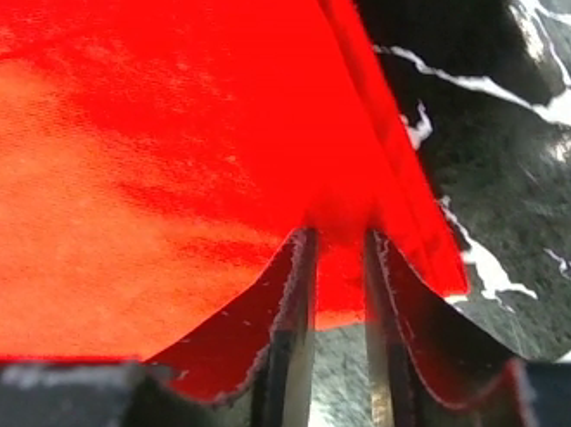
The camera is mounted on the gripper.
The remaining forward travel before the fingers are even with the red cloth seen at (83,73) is 18 mm.
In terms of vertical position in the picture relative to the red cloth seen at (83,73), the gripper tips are further down.
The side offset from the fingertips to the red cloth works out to 50 mm left.
